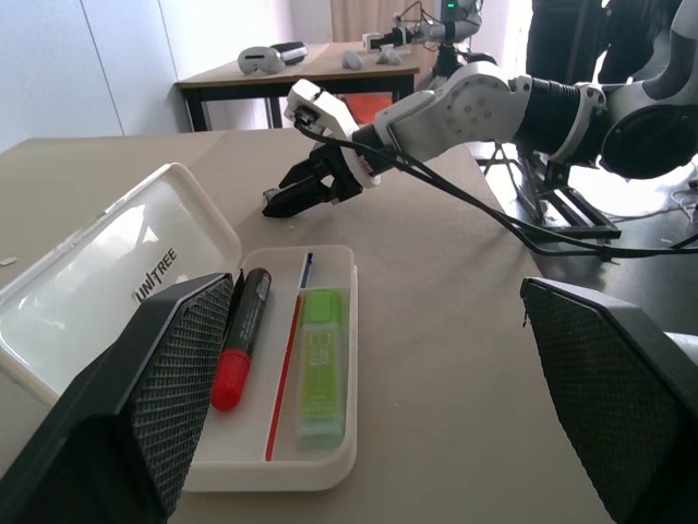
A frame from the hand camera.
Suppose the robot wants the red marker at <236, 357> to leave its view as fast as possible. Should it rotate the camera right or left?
right
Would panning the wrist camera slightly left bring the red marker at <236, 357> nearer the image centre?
yes
